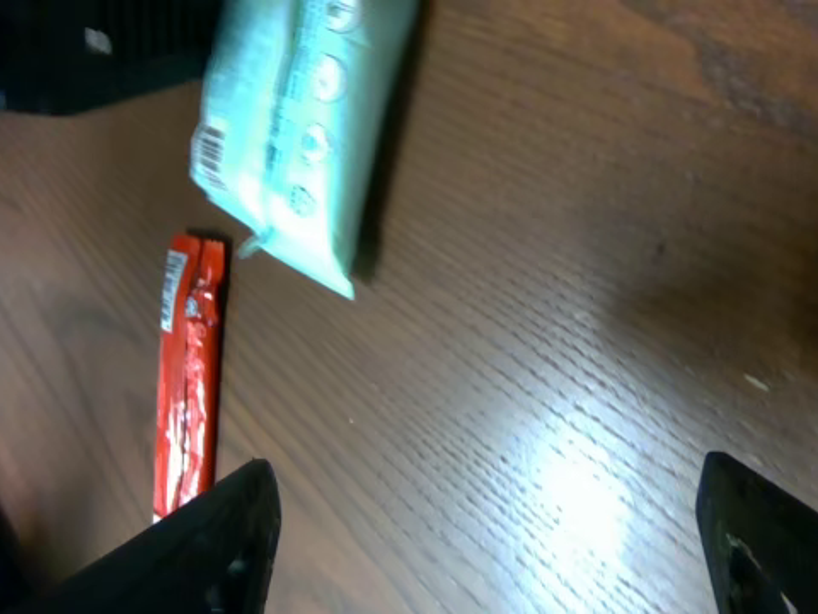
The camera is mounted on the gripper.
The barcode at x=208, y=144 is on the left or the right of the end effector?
Should be left.
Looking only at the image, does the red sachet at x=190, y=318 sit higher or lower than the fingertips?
In the image, the red sachet at x=190, y=318 appears higher than the fingertips.
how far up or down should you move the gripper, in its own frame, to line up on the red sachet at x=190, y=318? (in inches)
In gripper coordinates, the vertical correction needed to align with the red sachet at x=190, y=318 is 1.0 in down.
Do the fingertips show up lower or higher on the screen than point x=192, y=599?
In the photo, the fingertips appear higher than point x=192, y=599.
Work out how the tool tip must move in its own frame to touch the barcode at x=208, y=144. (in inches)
The TCP reaches the barcode at x=208, y=144 after a tool-frame translation of 3.7 in left, 1.7 in up and 4.8 in forward.
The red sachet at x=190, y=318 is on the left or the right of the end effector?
Should be left.
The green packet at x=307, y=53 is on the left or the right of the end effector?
Should be left.
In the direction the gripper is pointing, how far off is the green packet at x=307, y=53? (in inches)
4.1 in more.
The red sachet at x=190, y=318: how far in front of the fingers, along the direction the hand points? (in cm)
12.8 cm ahead.
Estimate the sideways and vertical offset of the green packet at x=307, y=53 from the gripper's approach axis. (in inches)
Move the gripper 2.0 in left and 2.8 in up.
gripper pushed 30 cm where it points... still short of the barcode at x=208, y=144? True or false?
False
